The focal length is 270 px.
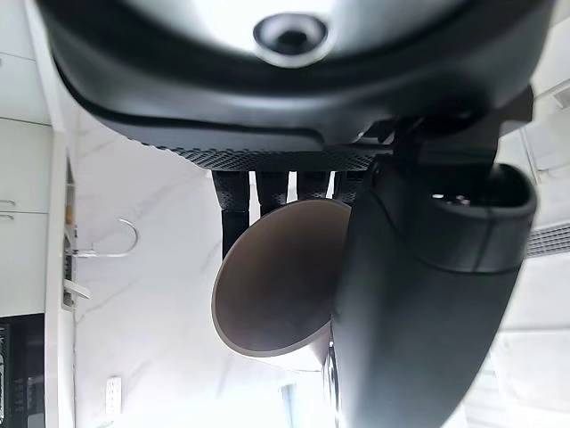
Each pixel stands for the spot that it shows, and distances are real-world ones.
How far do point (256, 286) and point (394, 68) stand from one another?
125mm

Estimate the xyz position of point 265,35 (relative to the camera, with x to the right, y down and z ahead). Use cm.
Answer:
(-0.5, -3.0, 4.2)

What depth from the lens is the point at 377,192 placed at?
5.9 cm

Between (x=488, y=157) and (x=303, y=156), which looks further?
(x=303, y=156)

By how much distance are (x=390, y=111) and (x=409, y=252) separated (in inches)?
1.09

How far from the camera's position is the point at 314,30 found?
0.138 feet

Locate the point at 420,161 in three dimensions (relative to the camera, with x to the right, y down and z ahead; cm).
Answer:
(2.4, -1.2, 5.2)

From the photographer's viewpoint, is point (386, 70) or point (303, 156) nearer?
point (386, 70)

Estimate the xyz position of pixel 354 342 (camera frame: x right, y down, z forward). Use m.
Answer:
(0.015, 0.030, 0.070)

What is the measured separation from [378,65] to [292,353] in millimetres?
98

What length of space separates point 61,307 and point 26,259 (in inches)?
8.88

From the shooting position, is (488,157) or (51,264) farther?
(51,264)

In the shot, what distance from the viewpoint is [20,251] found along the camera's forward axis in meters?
1.035

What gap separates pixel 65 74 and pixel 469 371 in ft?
0.338

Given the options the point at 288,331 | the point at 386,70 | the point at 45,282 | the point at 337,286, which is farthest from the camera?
the point at 45,282

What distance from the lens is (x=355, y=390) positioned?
0.072 metres

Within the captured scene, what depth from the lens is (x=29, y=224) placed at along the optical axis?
107.2 cm

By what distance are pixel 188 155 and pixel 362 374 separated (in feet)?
0.266

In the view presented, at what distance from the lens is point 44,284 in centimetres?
104.5

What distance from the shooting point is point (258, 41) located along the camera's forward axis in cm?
4.3

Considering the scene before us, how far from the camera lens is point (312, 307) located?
138 millimetres

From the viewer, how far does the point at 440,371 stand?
62 millimetres

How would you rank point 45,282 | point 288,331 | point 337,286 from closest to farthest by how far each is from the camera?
point 337,286
point 288,331
point 45,282
